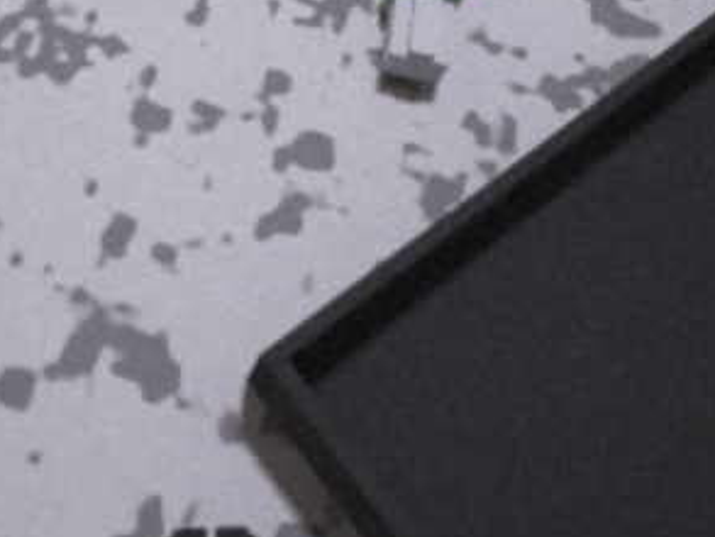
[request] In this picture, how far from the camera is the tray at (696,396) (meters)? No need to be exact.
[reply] About 0.15 meters.
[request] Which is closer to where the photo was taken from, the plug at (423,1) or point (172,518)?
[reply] Point (172,518).
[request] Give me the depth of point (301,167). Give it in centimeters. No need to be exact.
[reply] About 15 centimeters.
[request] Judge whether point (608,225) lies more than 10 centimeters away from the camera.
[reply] Yes.
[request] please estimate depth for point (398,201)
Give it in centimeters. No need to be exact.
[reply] About 16 centimeters.
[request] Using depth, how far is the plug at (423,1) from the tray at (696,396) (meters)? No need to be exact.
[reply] About 0.08 meters.
